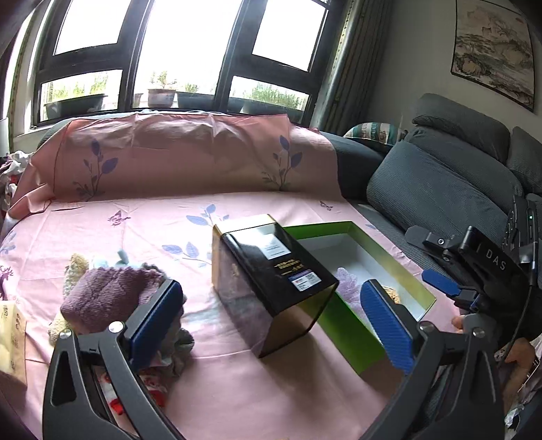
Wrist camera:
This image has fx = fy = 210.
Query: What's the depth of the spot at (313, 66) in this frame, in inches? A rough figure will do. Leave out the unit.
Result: 47
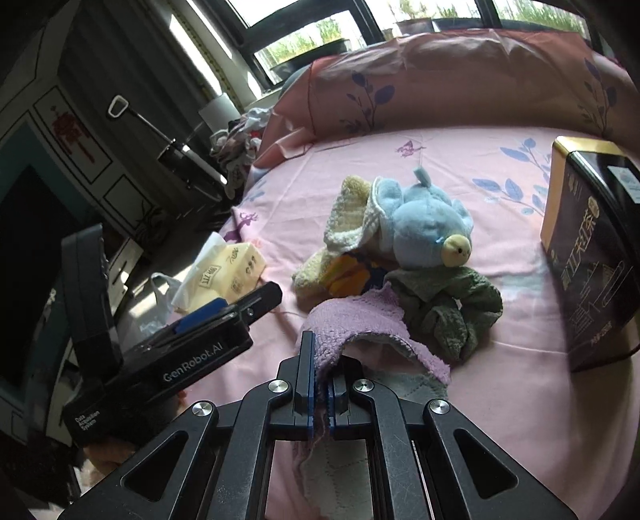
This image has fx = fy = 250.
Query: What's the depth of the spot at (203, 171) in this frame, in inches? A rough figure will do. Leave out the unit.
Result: 46
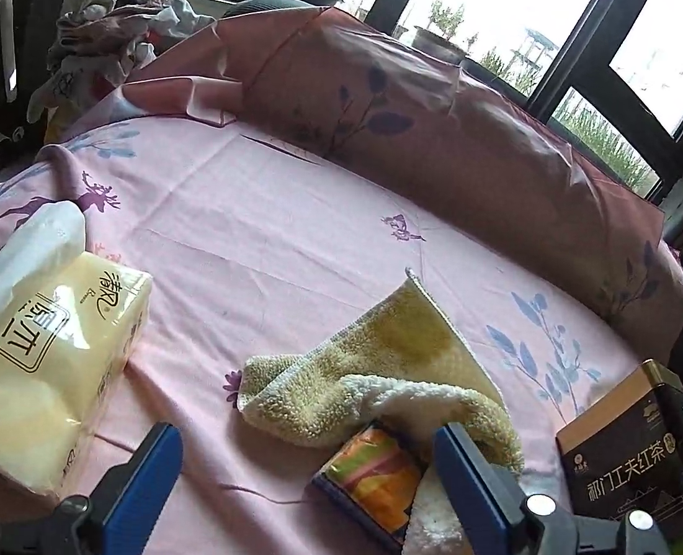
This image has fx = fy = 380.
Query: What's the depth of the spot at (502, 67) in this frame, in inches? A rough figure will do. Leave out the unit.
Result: 43
